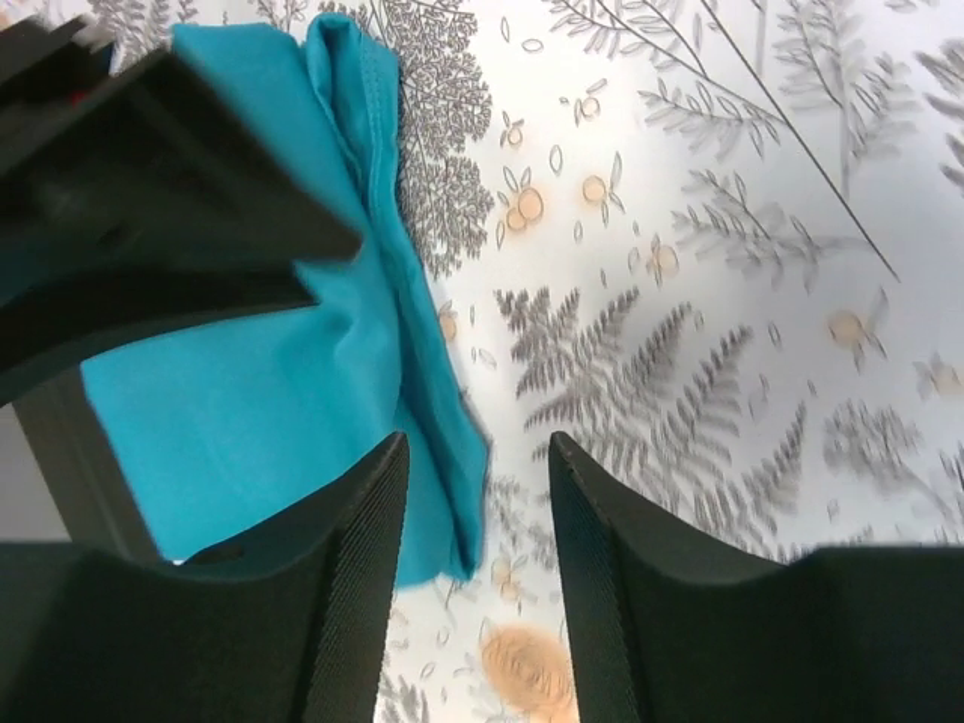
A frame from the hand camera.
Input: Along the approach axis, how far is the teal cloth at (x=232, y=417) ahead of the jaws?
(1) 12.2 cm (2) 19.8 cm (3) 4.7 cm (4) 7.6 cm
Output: (4) 7.6 cm
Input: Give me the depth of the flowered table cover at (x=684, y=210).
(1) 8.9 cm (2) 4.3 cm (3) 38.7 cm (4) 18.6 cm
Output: (4) 18.6 cm
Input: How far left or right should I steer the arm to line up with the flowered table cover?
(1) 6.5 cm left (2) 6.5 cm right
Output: (2) 6.5 cm right
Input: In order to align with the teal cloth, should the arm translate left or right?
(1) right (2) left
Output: (2) left
